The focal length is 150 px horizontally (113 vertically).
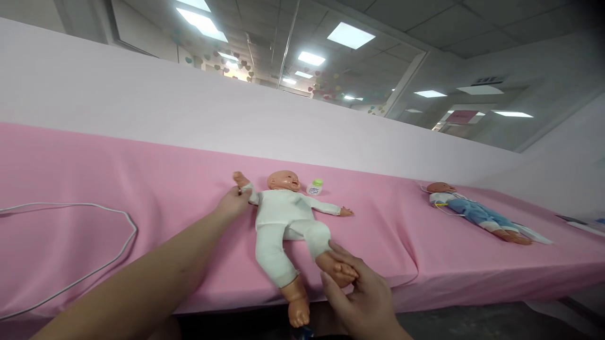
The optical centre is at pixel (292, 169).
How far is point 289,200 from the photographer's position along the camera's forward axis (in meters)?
0.464

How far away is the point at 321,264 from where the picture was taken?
0.260 m

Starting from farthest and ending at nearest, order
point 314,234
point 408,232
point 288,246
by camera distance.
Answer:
point 408,232 → point 288,246 → point 314,234

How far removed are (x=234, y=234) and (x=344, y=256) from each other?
248mm

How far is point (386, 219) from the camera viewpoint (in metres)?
0.568

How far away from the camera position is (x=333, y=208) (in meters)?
0.514

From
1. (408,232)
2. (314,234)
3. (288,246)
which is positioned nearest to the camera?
(314,234)

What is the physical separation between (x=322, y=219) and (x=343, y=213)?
89 mm

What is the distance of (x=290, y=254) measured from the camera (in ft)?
1.190

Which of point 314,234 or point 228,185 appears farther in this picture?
point 228,185

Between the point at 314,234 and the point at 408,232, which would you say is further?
the point at 408,232

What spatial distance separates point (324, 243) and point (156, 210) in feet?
1.439

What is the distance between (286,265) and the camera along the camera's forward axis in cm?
28.6

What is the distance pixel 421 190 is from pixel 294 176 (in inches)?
39.96

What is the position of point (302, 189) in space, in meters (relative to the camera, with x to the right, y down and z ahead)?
(0.041, 0.112, 0.646)

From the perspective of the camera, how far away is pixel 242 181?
446 mm

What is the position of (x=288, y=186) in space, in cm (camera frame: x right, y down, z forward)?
(-1.3, 7.7, 51.5)

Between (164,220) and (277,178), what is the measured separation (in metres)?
0.333

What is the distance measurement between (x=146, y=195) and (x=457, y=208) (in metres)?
1.413

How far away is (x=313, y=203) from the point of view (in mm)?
507

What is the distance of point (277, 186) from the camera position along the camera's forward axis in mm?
521

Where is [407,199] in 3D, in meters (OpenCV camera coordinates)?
(0.615, 0.216, 0.804)
